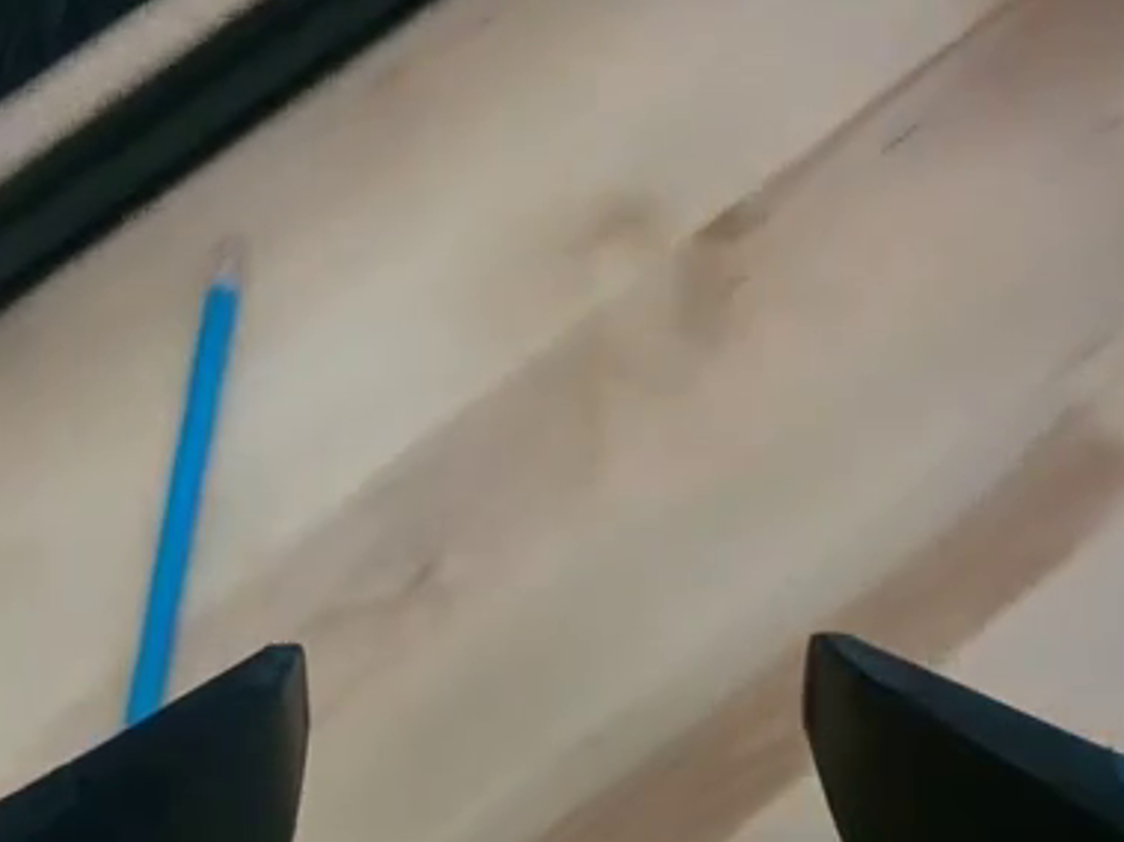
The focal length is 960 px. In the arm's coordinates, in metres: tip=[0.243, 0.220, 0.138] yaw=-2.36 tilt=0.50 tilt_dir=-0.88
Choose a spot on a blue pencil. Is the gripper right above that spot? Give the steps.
Blue pencil: at (226, 286)
Spot straight below the gripper: (480, 670)
Gap right in the picture ≈ -0.067 m
Gap up in the picture ≈ 0.102 m
Picture right, in the arm's axes = (cos(yaw), sin(yaw)) = (cos(-2.36), sin(-2.36)) = (-0.710, -0.704)
Picture up, in the arm's axes = (-sin(yaw), cos(yaw)) = (0.704, -0.710)
Move = gap right × picture right + gap up × picture up = -0.067 × (-0.710, -0.704) + 0.102 × (0.704, -0.710) = (0.119, -0.025) m
New position = tip + move = (0.243, 0.220) + (0.119, -0.025) = (0.362, 0.195) m
Distance to move = √(0.119² + (-0.025)²) = 0.122 m
Lined up (within 0.02 m)? 0.122 ≥ 0.02, so no
